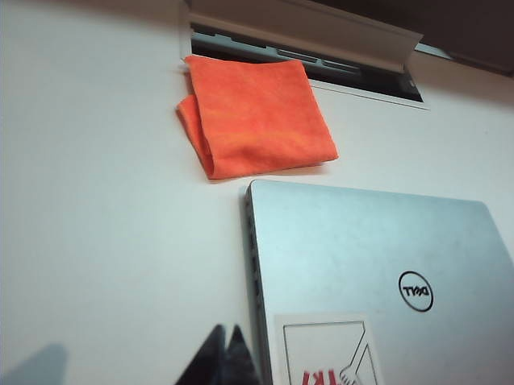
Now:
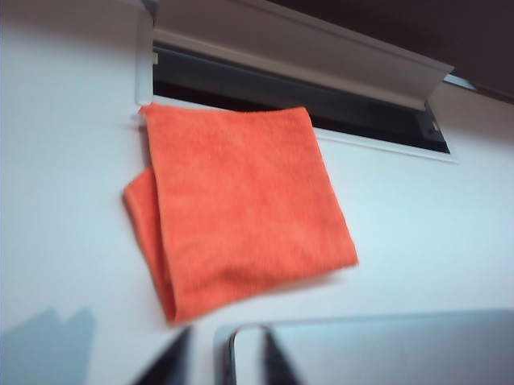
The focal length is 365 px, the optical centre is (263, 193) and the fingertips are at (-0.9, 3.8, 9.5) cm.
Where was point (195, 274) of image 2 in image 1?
[225, 148]
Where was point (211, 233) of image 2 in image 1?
[234, 131]
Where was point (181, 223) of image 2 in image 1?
[215, 124]
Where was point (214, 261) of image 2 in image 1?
[236, 143]
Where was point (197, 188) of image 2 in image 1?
[224, 106]
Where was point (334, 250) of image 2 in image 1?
[320, 146]
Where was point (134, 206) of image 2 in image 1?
[184, 115]
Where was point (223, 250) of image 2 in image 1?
[242, 139]
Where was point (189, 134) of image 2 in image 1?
[217, 75]
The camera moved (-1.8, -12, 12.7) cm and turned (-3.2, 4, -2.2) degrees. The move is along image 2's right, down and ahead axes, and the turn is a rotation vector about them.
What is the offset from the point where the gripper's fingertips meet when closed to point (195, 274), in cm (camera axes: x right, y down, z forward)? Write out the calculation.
Match in image 1: (225, 148)
Lens distortion: small
Corrected for the turn = (225, 148) rotated by (3.2, -4, 2.2) degrees = (201, 125)
Disparity in y = 125 - 274 = -149 px
Pixels from centre = 125 - 193 = -68 px
Depth = (focal length * move down - pixels from centre * move ahead) / disparity = (365 * (-12) - (-68) * 12.7) / (-149) = (-4380 - (-863.6)) / (-149) = -3516.4 / (-149) = 23.6 cm
Right of the camera = (x - centre x) * depth / focal length = (195 - 263) * 23.6 / 365 = -4.4 cm
Down from the camera = (y - centre y) * depth / focal length = (274 - 193) * 23.6 / 365 = 5.2 cm
Offset = (right, down, depth) - fingertips = (-4.4, 5.2, 23.6) - (-0.9, 3.8, 9.5) = (-3.5, 1.4, 14.1) cm
If I closed now, would that point be between the fingertips? no
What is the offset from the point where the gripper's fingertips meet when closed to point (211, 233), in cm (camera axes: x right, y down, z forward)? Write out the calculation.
Match in image 1: (234, 131)
Lens distortion: small
Corrected for the turn = (234, 131) rotated by (3.2, -4, 2.2) degrees = (211, 108)
Disparity in y = 108 - 233 = -125 px
Pixels from centre = 108 - 193 = -85 px
Depth = (focal length * move down - pixels from centre * move ahead) / disparity = (365 * (-12) - (-85) * 12.7) / (-125) = (-4380 - (-1079.5)) / (-125) = -3300.5 / (-125) = 26.4 cm
Right of the camera = (x - centre x) * depth / focal length = (211 - 263) * 26.4 / 365 = -3.8 cm
Down from the camera = (y - centre y) * depth / focal length = (233 - 193) * 26.4 / 365 = 2.9 cm
Offset = (right, down, depth) - fingertips = (-3.8, 2.9, 26.4) - (-0.9, 3.8, 9.5) = (-2.9, -0.9, 16.9) cm
If I closed now, would that point be between the fingertips? no
